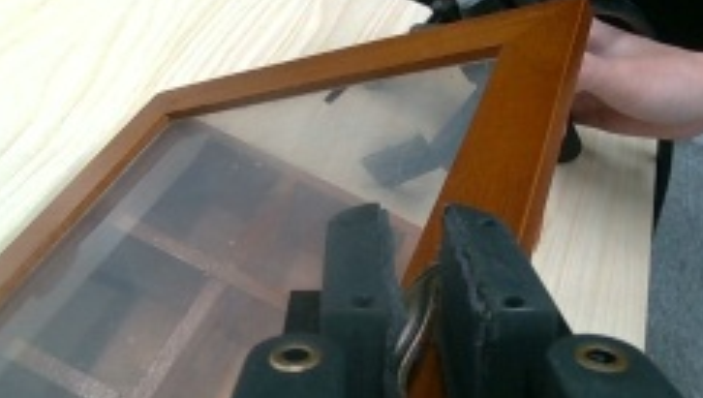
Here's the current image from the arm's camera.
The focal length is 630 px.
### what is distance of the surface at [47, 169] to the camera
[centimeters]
It's 32.7 centimeters away.

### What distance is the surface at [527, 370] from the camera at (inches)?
I'd estimate 3.0 inches.

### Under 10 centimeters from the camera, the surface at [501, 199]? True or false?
false

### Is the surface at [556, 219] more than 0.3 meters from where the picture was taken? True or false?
true

